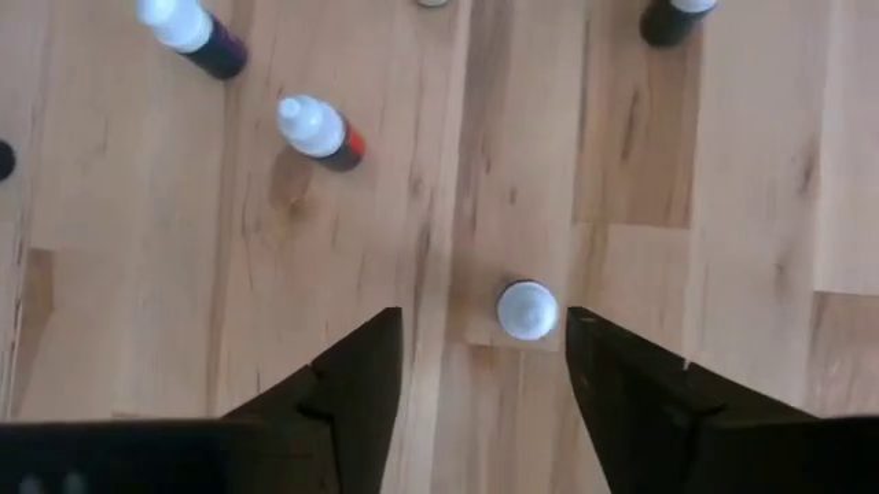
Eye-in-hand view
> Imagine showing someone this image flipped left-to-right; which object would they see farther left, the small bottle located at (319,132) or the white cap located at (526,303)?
The white cap.
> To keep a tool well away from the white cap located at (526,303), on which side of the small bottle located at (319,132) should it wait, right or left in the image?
Left.
